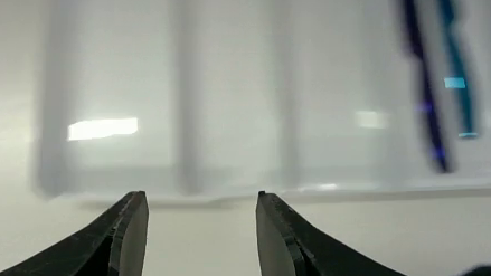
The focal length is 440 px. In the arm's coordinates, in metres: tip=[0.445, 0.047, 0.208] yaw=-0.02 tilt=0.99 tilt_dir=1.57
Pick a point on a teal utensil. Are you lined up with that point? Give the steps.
Teal utensil: at (444, 20)
Spot straight below the gripper: (210, 200)
Error right in the picture ~ 0.195 m
Error up in the picture ~ 0.147 m
Picture right, in the arm's axes = (cos(yaw), sin(yaw)) = (cos(-0.02), sin(-0.02)) = (1.000, -0.020)
Picture up, in the arm's axes = (-sin(yaw), cos(yaw)) = (0.020, 1.000)
Move = error right * picture right + error up * picture up = 0.195 * (1.000, -0.020) + 0.147 * (0.020, 1.000) = (0.198, 0.143) m
Target = tip + move = (0.445, 0.047) + (0.198, 0.143) = (0.643, 0.190) m
Distance to move = sqrt(0.198**2 + 0.143**2) = 0.244 m
Lined up (within 0.02 m)? 0.244 >= 0.02, so no
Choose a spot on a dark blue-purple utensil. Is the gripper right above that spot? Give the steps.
Dark blue-purple utensil: at (411, 10)
Spot straight below the gripper: (210, 200)
Error right in the picture ~ 0.168 m
Error up in the picture ~ 0.155 m
Picture right, in the arm's axes = (cos(yaw), sin(yaw)) = (cos(-0.02), sin(-0.02)) = (1.000, -0.020)
Picture up, in the arm's axes = (-sin(yaw), cos(yaw)) = (0.020, 1.000)
Move = error right * picture right + error up * picture up = 0.168 * (1.000, -0.020) + 0.155 * (0.020, 1.000) = (0.171, 0.152) m
Target = tip + move = (0.445, 0.047) + (0.171, 0.152) = (0.616, 0.199) m
Distance to move = sqrt(0.171**2 + 0.152**2) = 0.229 m
Lined up (within 0.02 m)? 0.229 >= 0.02, so no
